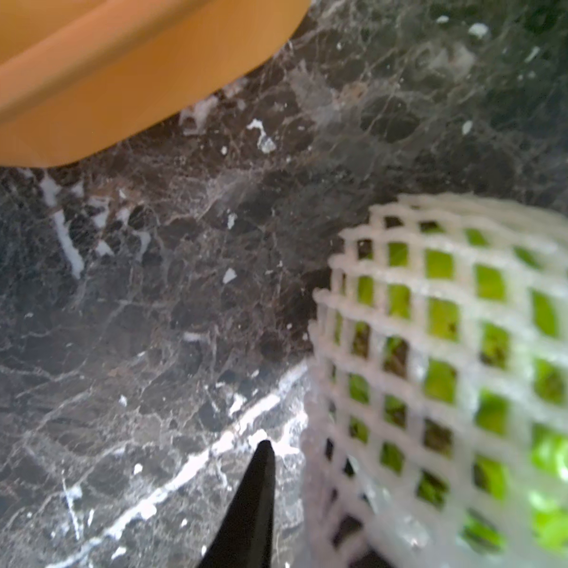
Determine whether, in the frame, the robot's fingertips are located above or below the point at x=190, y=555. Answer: above
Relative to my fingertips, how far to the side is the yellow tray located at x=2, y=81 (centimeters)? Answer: left 5.2
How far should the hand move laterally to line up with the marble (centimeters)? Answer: left 8.9
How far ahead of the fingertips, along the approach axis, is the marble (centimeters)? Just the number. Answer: 5.1
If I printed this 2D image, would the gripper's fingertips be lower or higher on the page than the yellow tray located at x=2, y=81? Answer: lower
